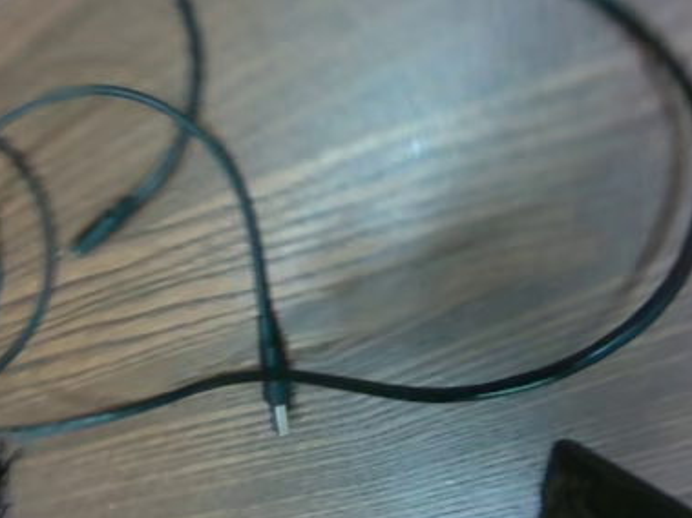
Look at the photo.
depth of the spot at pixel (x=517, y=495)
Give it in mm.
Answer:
244
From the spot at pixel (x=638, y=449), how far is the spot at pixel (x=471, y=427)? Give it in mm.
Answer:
60
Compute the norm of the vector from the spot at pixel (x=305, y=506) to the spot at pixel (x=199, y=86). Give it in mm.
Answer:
187
